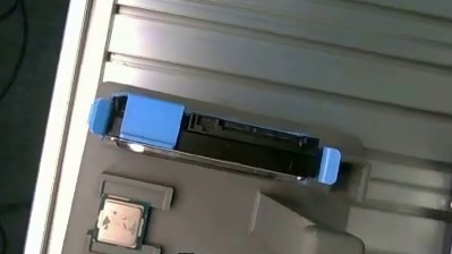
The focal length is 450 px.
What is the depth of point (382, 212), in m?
0.36
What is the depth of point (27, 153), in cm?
114.1
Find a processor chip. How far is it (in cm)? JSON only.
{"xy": [120, 222], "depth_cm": 33.8}
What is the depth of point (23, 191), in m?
1.14
